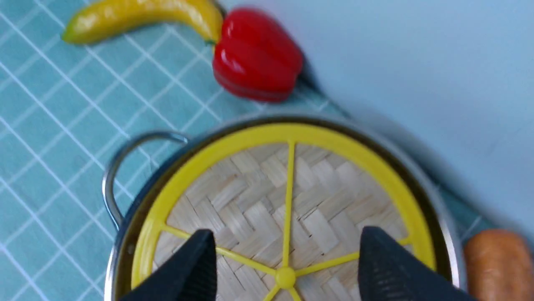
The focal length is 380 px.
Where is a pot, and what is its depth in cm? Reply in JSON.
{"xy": [221, 188], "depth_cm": 27.1}
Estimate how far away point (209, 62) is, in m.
0.426
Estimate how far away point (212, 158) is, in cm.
28.0
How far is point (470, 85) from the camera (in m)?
0.255
